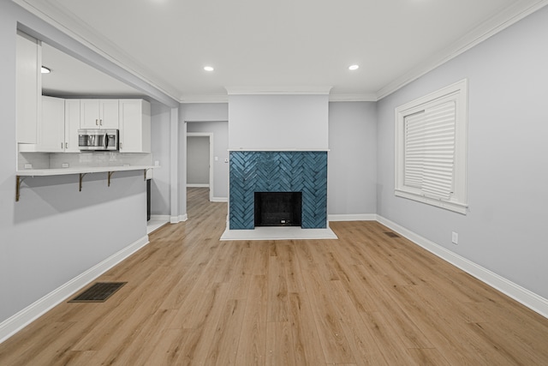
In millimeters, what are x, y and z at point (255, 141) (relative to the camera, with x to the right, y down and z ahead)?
(-344, -783, 4828)

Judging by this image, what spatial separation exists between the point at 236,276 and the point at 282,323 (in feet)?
3.26

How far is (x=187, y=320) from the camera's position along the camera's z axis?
6.77 feet

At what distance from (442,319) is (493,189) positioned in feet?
4.79

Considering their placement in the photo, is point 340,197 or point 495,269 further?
point 340,197

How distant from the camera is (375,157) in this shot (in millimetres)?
5465

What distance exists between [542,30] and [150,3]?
3.33 m

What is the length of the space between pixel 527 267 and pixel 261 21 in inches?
131

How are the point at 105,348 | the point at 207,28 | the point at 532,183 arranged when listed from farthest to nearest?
the point at 207,28 → the point at 532,183 → the point at 105,348

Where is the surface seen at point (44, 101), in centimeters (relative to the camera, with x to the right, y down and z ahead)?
(-413, -146, 464)

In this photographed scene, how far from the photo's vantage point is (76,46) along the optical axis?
270cm

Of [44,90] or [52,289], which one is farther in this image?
[44,90]

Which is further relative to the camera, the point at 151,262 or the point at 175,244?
the point at 175,244

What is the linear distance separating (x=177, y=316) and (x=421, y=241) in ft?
11.3

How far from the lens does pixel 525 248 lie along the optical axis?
2297 mm

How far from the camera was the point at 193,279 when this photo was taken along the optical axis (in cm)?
281

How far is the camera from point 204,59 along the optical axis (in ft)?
11.5

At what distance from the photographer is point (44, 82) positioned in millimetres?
4141

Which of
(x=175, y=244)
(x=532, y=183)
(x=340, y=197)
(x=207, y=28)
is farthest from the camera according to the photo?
(x=340, y=197)

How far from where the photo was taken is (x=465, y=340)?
181 cm

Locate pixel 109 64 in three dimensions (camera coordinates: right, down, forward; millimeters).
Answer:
(-2062, -1478, 3234)

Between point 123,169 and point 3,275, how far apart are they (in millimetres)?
1467

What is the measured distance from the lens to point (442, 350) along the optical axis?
172cm
